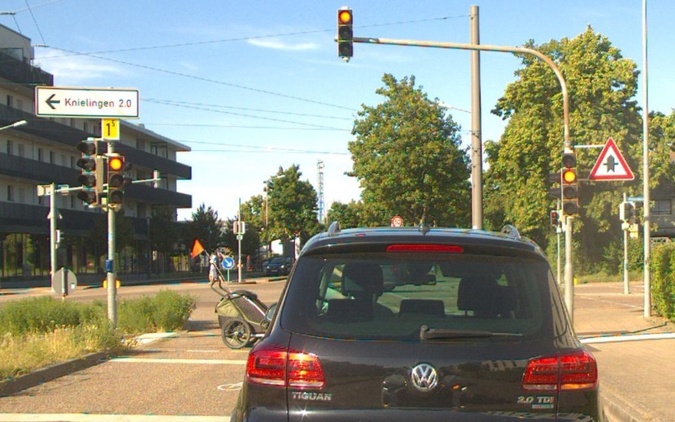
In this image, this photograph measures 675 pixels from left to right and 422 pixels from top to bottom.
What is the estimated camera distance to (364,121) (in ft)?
224

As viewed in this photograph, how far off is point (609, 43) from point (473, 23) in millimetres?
6672

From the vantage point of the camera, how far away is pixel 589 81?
4887 cm

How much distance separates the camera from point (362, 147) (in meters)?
70.7

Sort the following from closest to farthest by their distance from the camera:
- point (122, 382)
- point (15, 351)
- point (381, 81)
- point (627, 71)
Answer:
point (122, 382), point (15, 351), point (627, 71), point (381, 81)

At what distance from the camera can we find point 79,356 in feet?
49.5

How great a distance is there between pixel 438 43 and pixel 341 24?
178 cm

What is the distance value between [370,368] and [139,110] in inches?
625

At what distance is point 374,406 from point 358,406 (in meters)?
0.07

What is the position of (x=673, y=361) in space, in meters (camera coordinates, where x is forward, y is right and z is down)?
(14.24, 4.55, 1.94)

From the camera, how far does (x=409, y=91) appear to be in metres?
69.0

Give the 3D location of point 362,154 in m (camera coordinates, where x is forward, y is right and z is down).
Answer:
(70.47, 1.62, -3.51)

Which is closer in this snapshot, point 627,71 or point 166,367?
point 166,367

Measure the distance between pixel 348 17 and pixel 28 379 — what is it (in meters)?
9.28

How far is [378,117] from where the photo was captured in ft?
225

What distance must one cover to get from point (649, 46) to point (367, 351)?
2032 centimetres

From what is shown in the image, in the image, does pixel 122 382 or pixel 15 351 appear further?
pixel 15 351

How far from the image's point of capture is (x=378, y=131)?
225 ft

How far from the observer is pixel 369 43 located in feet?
64.9

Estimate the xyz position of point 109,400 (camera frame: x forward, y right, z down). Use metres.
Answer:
(11.48, -2.36, 1.89)

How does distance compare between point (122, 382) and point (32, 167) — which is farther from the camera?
point (32, 167)

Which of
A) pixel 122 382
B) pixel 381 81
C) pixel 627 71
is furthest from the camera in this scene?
pixel 381 81

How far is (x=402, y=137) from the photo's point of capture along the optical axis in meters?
67.5
